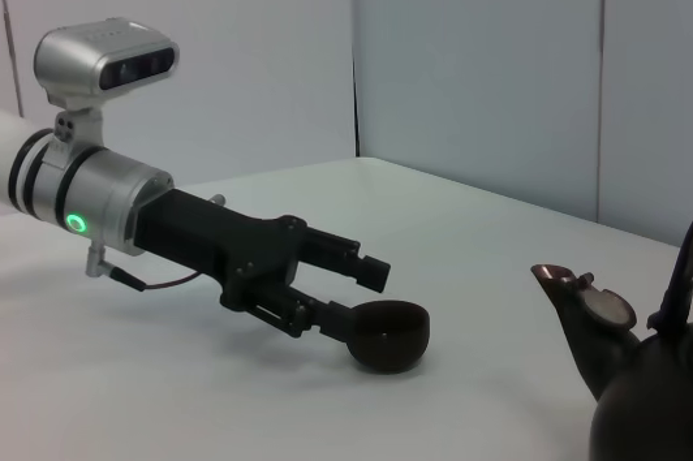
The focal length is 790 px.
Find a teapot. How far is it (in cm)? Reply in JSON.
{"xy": [671, 422], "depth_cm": 27.1}
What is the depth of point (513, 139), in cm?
79.1
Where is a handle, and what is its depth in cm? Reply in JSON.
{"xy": [668, 321], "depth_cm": 30.6}
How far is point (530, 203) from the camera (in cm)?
78.7
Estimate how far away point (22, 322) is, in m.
0.54
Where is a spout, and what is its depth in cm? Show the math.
Pixel: (597, 318)
Edge pixels: (564, 333), (626, 303)
Size in pixels = √((626 - 564)² + (333 - 303)²) = 69 px
True size ≈ 2.9 cm
Distance = focal length × true size / size in pixels = 790 × 2.9 / 69 = 33.2 cm
